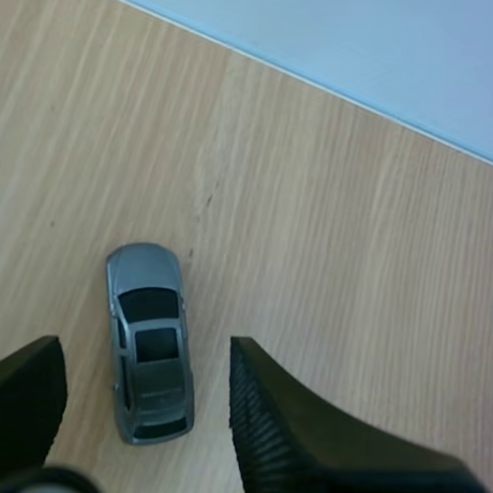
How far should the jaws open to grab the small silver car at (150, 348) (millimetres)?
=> I'd estimate 24 mm.
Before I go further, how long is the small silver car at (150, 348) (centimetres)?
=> It's 6.7 cm long.
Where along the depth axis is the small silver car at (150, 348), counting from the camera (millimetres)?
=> 132 mm or so.
